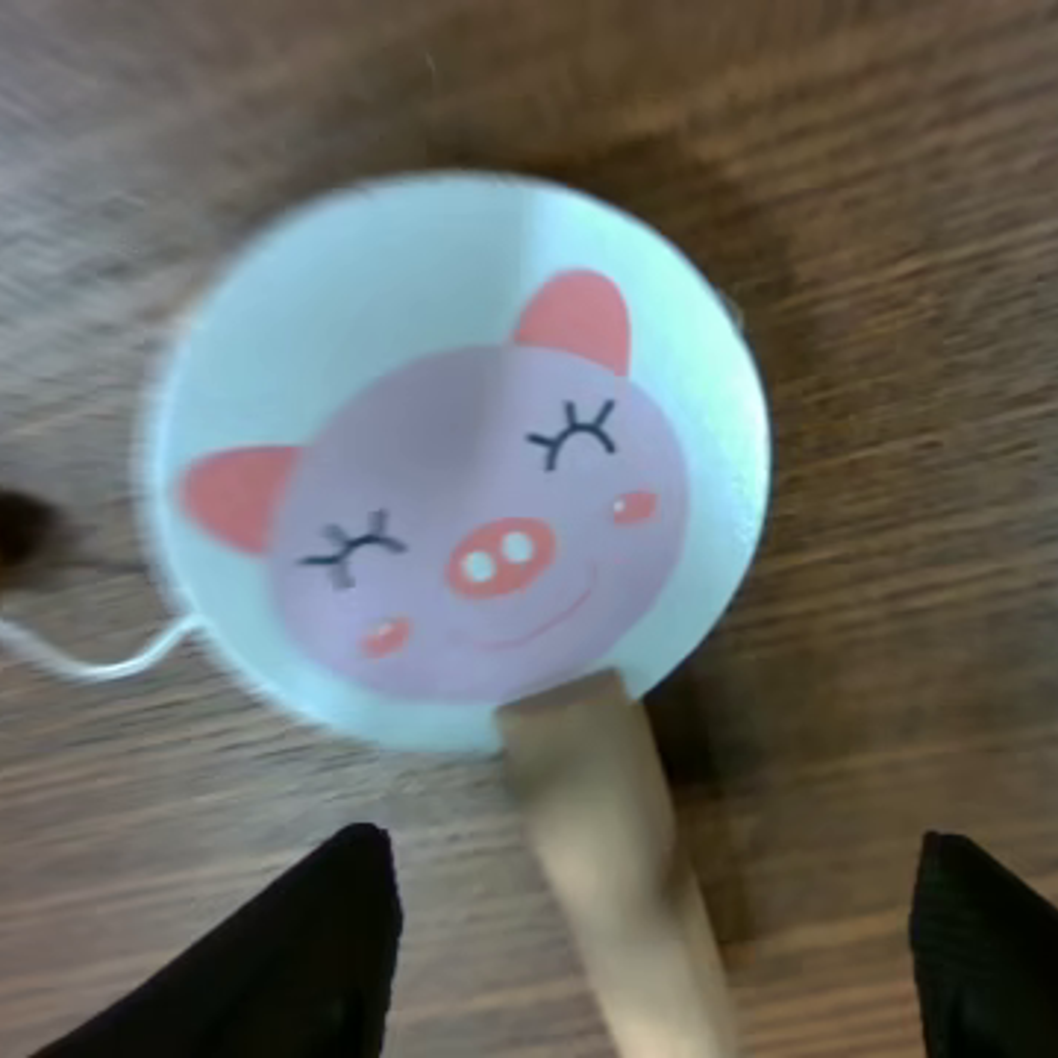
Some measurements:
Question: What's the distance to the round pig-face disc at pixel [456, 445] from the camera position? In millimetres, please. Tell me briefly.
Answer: The camera sees the round pig-face disc at pixel [456, 445] at a depth of 76 mm.

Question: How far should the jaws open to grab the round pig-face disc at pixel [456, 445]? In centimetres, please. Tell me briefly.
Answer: The round pig-face disc at pixel [456, 445] is roughly 4.9 cm across.

